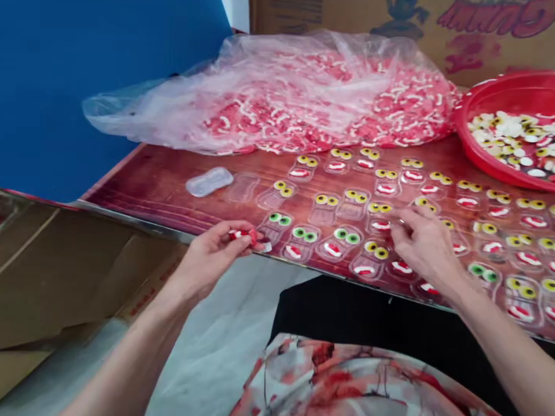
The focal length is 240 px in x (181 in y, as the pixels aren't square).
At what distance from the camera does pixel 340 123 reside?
40.2 cm

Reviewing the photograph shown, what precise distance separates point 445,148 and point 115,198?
2.079 feet

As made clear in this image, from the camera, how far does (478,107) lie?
0.359 meters

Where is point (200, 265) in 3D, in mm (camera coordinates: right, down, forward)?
(-83, 83, 296)

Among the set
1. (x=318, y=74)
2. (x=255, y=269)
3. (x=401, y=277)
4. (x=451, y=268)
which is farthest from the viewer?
(x=255, y=269)

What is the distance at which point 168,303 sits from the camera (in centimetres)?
27.5

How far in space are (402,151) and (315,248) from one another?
0.963 feet

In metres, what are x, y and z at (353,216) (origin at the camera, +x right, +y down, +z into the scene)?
(0.128, 0.017, 0.388)

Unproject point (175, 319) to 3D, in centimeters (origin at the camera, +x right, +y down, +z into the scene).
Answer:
(-10.2, 15.1, 28.6)

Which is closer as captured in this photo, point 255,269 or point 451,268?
point 451,268

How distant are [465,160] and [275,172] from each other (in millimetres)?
365

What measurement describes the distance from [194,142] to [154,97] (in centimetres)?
12.0

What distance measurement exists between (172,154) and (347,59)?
0.410 metres

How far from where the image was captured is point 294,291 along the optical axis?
0.439 metres

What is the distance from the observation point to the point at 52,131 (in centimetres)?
71.9

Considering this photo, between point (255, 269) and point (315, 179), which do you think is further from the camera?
point (255, 269)

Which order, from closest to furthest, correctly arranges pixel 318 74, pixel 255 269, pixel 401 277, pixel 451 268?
pixel 451 268 < pixel 401 277 < pixel 318 74 < pixel 255 269

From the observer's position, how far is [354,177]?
0.418 meters

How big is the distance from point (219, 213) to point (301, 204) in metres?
0.144

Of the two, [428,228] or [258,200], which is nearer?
[428,228]

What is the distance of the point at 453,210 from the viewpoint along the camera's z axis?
364mm

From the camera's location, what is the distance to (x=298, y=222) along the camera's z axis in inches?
15.76

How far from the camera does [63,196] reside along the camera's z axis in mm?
751
